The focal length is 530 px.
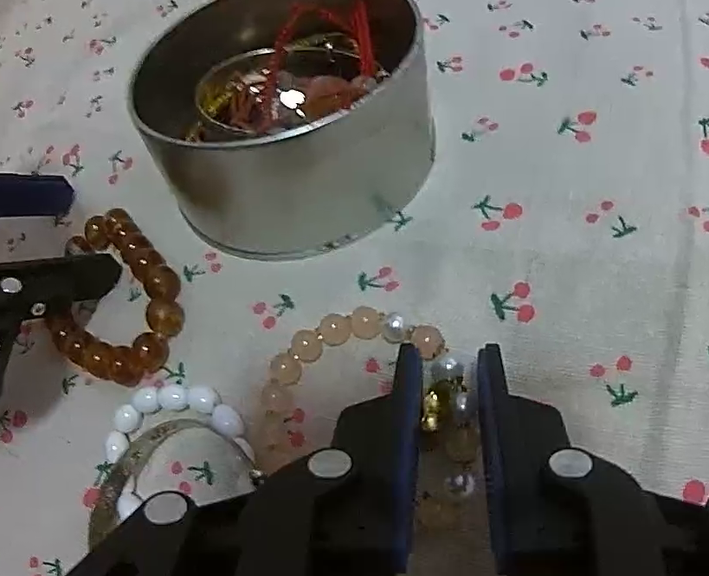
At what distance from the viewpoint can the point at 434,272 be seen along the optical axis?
144mm

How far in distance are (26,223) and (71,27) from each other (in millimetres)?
161

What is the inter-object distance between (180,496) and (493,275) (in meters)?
0.10

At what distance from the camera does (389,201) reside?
0.16 metres

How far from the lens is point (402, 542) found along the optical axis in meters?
0.07

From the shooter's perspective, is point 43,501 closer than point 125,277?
Yes

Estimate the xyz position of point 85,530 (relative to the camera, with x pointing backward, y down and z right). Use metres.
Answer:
(-0.134, 0.073, -0.084)

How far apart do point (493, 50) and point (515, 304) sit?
4.50 inches

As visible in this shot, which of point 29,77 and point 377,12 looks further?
point 29,77

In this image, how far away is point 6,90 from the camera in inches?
11.02

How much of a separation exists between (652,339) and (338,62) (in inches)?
5.51

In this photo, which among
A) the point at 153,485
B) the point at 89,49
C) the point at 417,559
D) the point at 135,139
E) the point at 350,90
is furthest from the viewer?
the point at 89,49

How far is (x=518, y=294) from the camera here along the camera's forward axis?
0.13 meters

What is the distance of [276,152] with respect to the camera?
5.13 inches

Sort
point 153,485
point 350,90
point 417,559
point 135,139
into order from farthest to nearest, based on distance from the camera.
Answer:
1. point 135,139
2. point 350,90
3. point 153,485
4. point 417,559

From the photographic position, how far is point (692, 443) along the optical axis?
0.10 metres

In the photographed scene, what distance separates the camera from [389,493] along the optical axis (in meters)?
0.08

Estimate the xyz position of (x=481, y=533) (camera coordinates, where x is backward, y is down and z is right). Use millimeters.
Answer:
(-110, 56, 27)

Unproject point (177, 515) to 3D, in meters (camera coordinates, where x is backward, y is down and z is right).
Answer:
(-0.072, 0.034, -0.027)

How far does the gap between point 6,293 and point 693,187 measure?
203 millimetres

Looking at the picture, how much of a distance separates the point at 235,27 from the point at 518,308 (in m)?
0.15

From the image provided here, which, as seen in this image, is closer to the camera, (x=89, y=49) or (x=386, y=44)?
(x=386, y=44)

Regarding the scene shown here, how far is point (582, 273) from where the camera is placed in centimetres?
12.9
